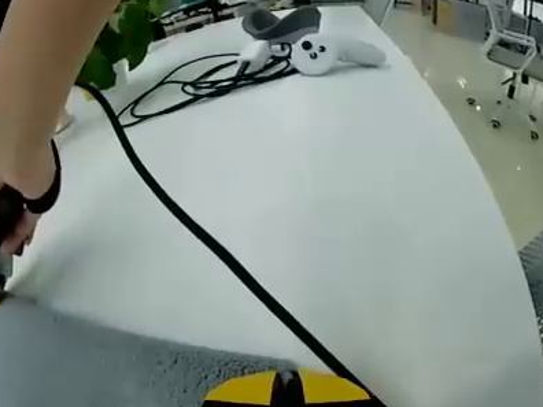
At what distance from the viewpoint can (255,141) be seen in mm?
268

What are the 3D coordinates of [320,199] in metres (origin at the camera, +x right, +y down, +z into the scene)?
(0.033, -0.003, 0.196)

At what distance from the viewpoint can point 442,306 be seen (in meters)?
0.123

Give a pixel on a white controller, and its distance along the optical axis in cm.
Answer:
(331, 51), 35.6 cm

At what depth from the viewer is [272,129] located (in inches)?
11.01

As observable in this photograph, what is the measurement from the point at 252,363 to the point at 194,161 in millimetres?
193

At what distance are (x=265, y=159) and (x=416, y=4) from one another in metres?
7.156

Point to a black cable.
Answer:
[202,235]

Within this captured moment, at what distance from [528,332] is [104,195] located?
0.354m

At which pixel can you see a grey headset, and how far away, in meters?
(283,22), 0.464 meters

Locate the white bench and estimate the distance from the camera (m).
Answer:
[336,169], 0.216 m

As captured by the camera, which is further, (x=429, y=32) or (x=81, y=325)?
(x=429, y=32)

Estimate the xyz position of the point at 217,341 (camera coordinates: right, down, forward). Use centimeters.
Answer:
(-2.9, 6.9, 13.5)

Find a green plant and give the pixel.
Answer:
(130, 30)

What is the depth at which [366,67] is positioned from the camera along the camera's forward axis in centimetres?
38.3

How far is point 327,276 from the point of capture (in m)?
0.152

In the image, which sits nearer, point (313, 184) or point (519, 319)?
point (519, 319)

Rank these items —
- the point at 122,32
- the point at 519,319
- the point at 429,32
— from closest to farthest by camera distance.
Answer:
1. the point at 519,319
2. the point at 122,32
3. the point at 429,32

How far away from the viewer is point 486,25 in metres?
3.457

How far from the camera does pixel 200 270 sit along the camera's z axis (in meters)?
0.170

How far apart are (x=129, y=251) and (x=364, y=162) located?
189 millimetres

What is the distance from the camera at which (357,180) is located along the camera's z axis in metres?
0.204
